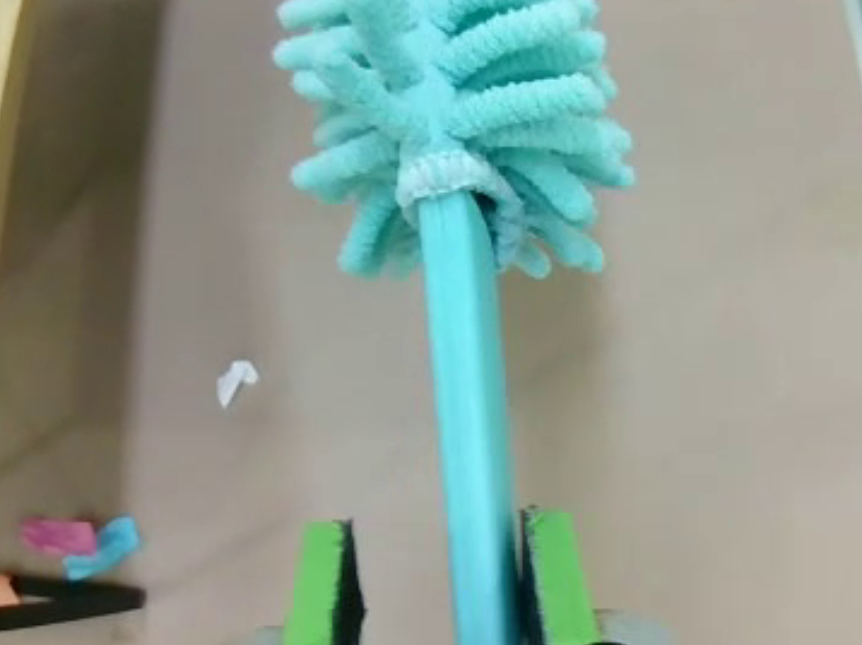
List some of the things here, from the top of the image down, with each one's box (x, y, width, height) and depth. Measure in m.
1. white paper scrap: [217, 361, 43, 48]; 0.451 m
2. blue eraser: [63, 517, 77, 63]; 0.448 m
3. pink eraser: [19, 517, 77, 39]; 0.456 m

